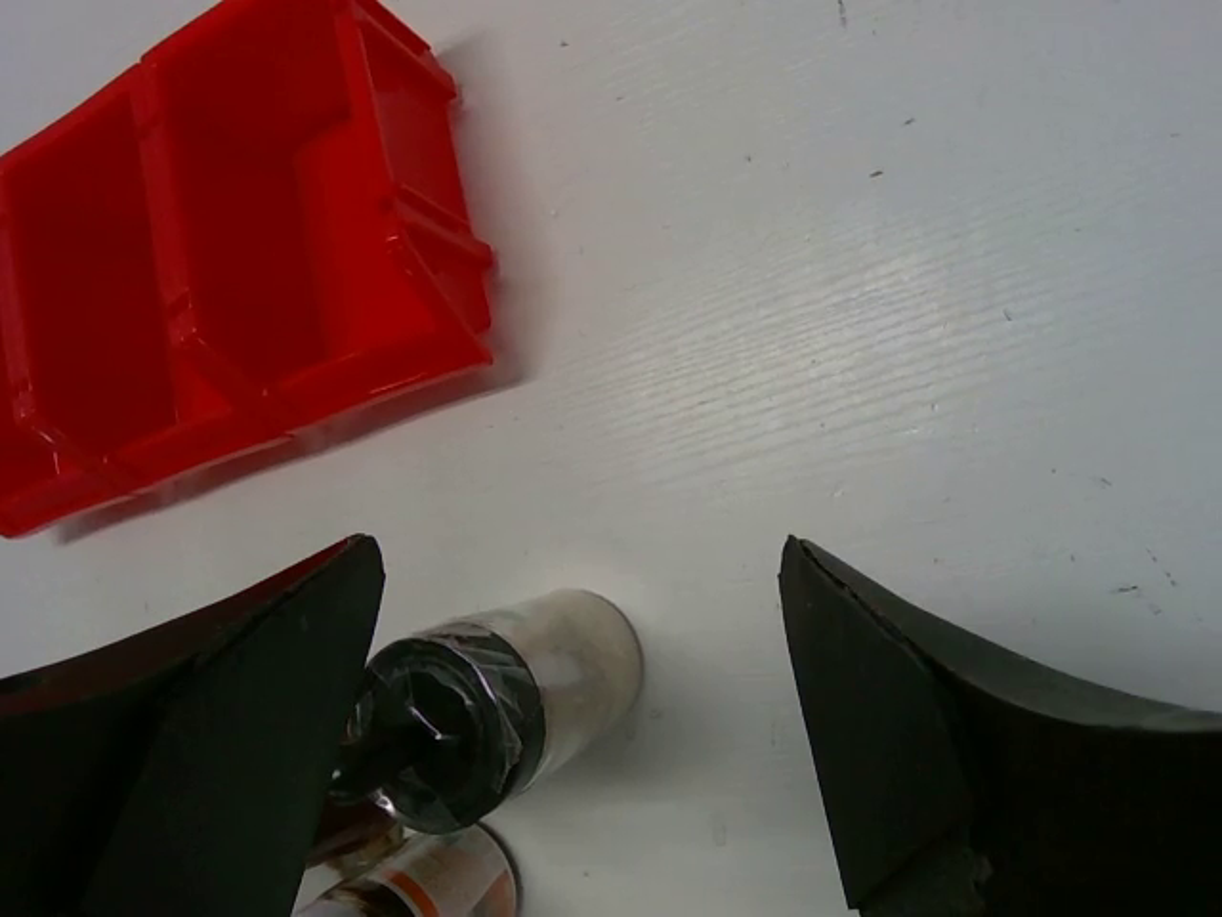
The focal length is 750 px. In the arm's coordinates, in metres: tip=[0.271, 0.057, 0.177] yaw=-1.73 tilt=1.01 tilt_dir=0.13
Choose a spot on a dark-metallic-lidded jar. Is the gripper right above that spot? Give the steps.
Dark-metallic-lidded jar: at (501, 702)
Where the gripper would land: (769, 534)
Offset right in the image: about -0.057 m
Offset up in the image: about -0.050 m
Image right, in the arm's axes = (cos(yaw), sin(yaw)) = (cos(-1.73), sin(-1.73)) = (-0.159, -0.987)
Image up, in the arm's axes = (-sin(yaw), cos(yaw)) = (0.987, -0.159)
Move = offset right * image right + offset up * image up = -0.057 * (-0.159, -0.987) + (-0.050) * (0.987, -0.159) = (-0.040, 0.064) m
Target = tip + move = (0.271, 0.057) + (-0.040, 0.064) = (0.231, 0.121) m
Distance to move = sqrt((-0.040)^2 + 0.064^2) = 0.075 m
Lined up (within 0.02 m)? 0.075 >= 0.02, so no
